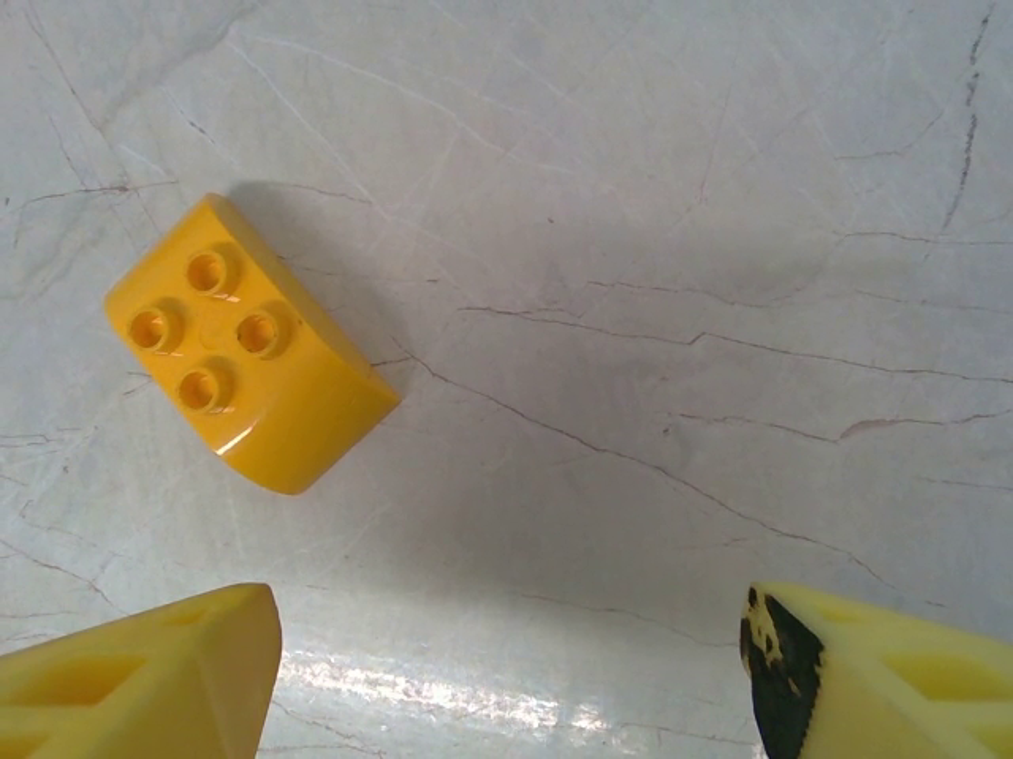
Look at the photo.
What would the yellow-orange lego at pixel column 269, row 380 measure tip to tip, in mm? Probably 58 millimetres.
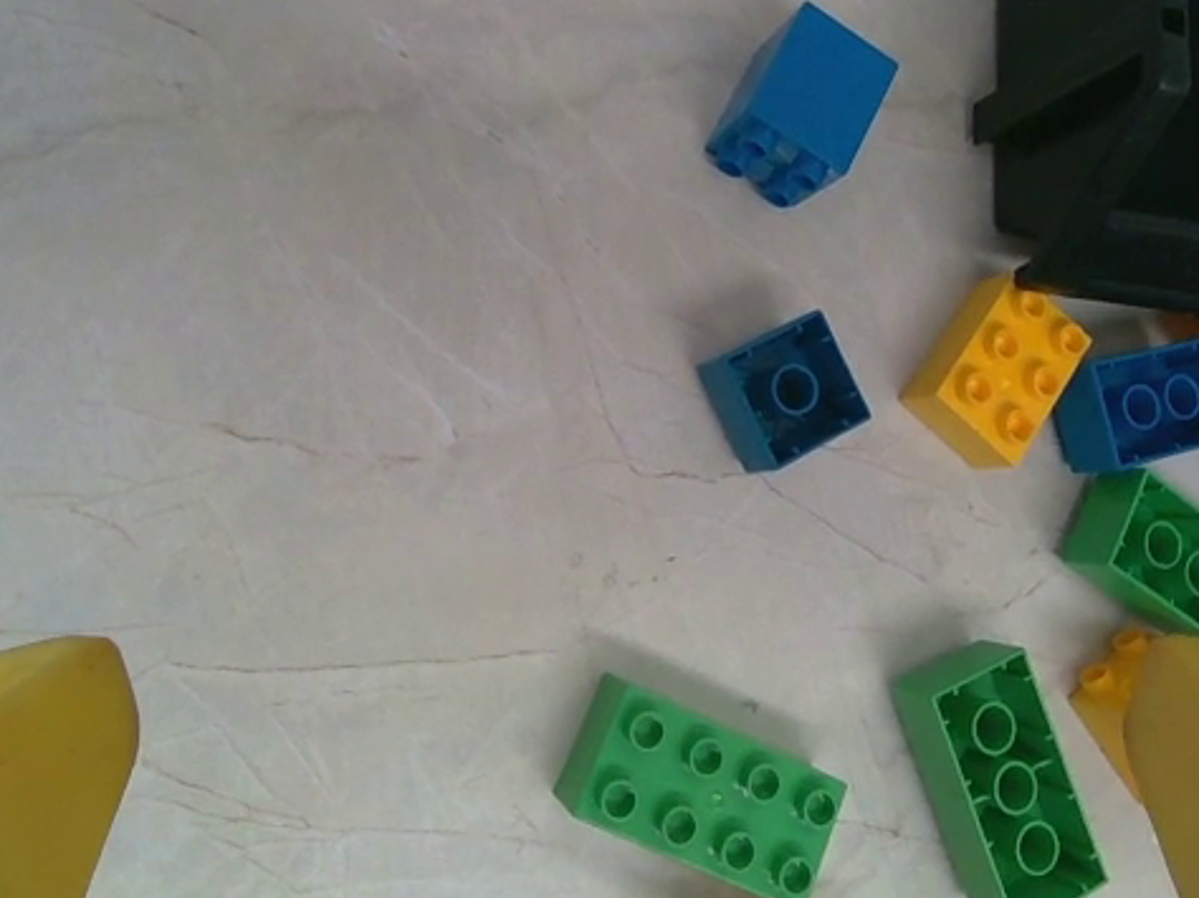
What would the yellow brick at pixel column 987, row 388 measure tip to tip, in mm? Probably 50 millimetres.
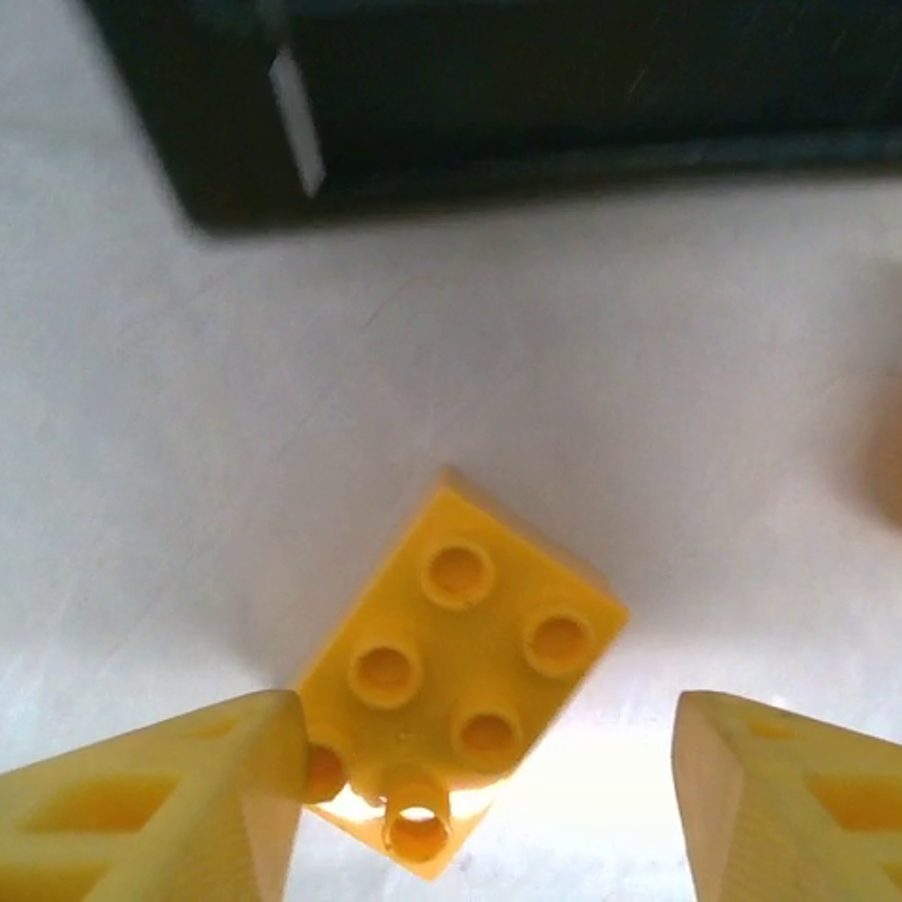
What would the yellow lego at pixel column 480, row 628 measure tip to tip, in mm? Probably 48 millimetres.
